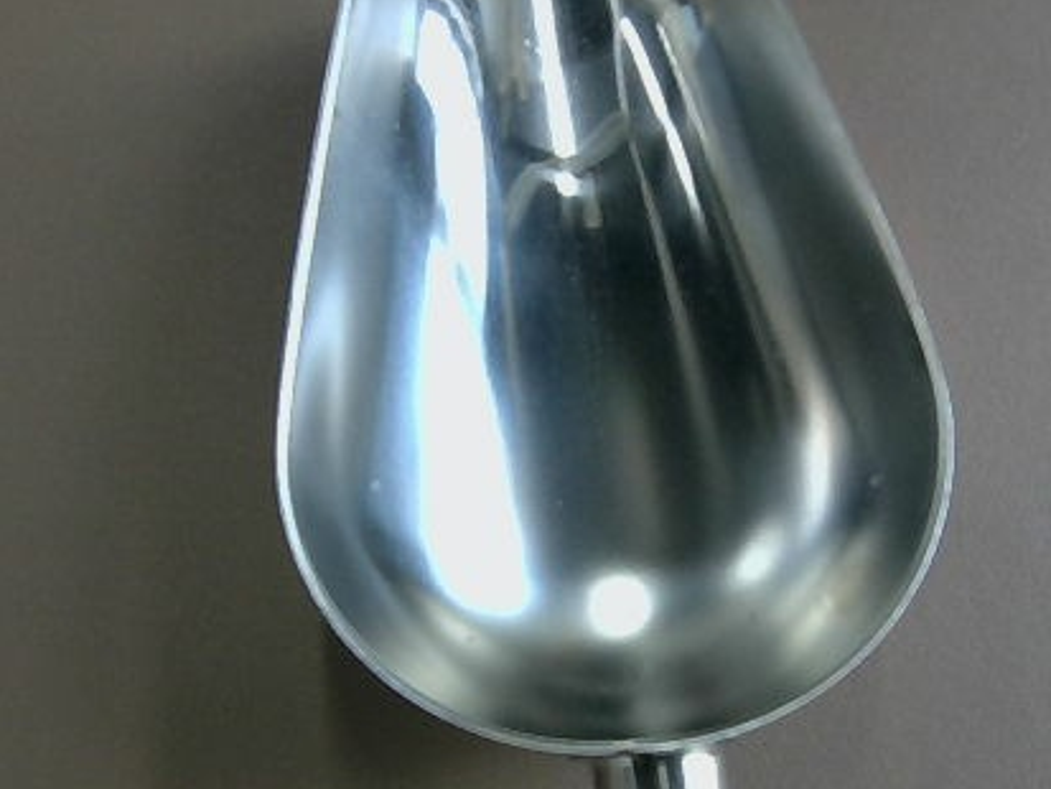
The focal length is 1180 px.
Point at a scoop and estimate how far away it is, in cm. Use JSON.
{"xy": [617, 449], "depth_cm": 19.4}
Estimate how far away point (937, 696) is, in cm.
20.9
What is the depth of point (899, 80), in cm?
22.2
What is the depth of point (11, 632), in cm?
20.8
